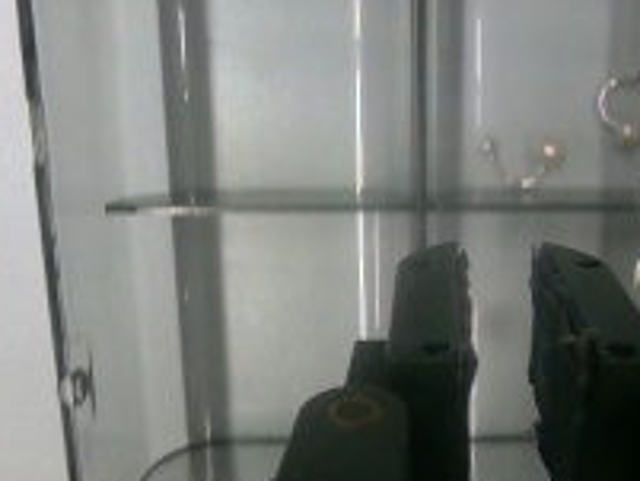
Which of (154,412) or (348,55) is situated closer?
(348,55)

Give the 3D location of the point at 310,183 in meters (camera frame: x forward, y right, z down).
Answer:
(0.154, -0.001, -0.012)

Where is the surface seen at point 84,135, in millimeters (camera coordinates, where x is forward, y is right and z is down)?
(136, -42, -19)

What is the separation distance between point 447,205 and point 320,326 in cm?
4.0

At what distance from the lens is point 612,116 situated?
0.14 m

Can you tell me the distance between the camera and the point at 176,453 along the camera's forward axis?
16.9cm

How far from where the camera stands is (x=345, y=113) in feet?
0.49

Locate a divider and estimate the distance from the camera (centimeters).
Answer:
[418, 205], 15.1 centimeters

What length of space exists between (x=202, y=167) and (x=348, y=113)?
0.03m

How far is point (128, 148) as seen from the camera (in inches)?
6.13

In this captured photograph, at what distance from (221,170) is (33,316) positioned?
0.06m

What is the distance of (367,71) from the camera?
0.15m

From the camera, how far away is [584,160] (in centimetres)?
14.5

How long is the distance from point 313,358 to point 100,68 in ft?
0.25

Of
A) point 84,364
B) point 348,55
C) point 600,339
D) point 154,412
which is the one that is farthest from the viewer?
point 154,412

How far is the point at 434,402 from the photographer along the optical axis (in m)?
0.07

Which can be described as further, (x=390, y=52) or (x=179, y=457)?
(x=179, y=457)

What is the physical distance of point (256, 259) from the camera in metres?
0.16
